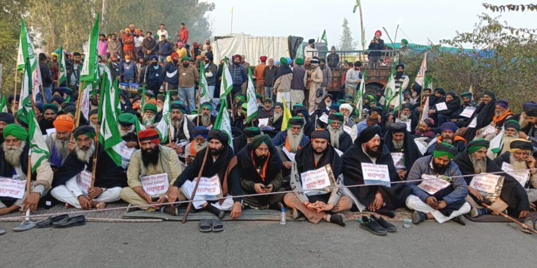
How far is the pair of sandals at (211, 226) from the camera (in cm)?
503.9
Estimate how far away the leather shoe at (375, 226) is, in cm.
517.6
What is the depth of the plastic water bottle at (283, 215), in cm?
534.8
